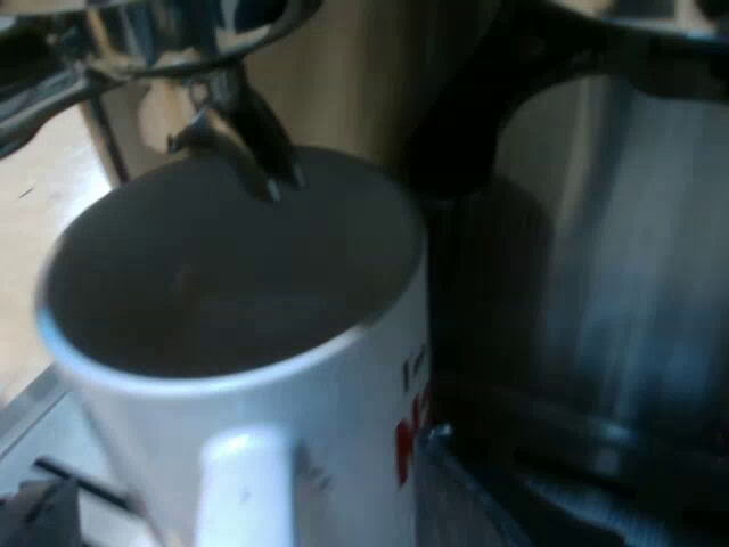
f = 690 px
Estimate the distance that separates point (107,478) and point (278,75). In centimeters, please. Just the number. 17.3
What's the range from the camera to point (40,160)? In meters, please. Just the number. 0.467
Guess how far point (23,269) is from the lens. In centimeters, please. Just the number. 38.6
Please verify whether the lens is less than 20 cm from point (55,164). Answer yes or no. No.
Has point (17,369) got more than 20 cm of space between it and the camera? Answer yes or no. Yes.
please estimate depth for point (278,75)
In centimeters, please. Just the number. 22.5
